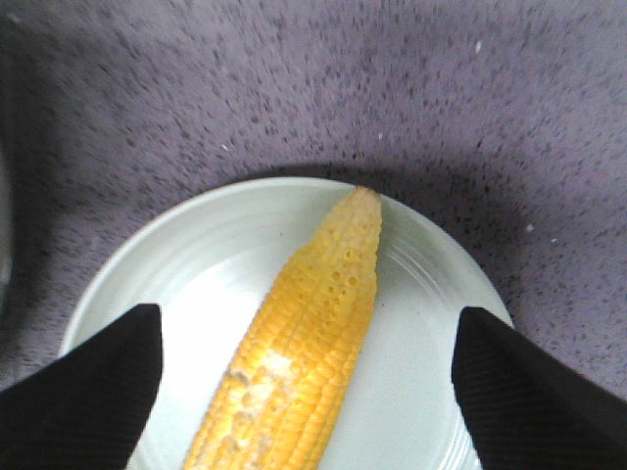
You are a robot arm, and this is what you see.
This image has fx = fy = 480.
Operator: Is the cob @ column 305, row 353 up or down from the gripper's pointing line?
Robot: Down
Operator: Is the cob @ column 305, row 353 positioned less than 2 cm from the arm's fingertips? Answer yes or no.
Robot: No
